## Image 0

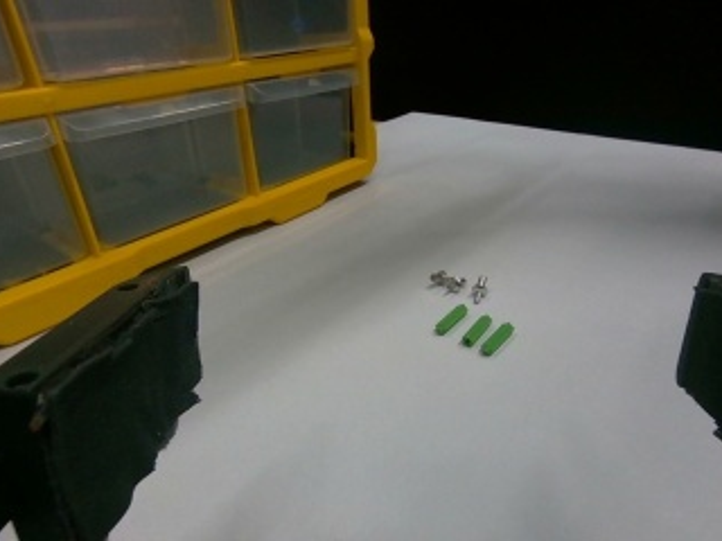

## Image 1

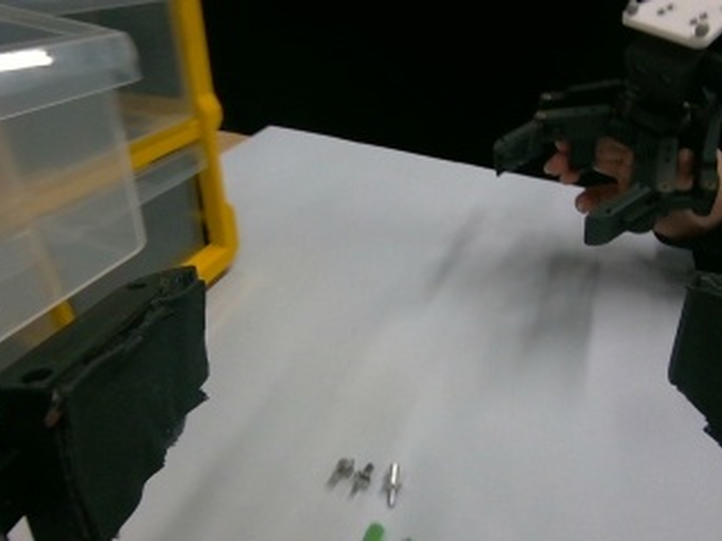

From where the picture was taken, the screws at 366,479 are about 9.7 in away.
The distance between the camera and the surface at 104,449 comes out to 2.6 in.
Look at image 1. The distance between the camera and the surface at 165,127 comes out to 11.5 in.
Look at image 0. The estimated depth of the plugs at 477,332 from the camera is 9.9 in.
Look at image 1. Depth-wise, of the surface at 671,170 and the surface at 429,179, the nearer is the surface at 671,170.
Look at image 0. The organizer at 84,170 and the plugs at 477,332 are 9.2 in apart.
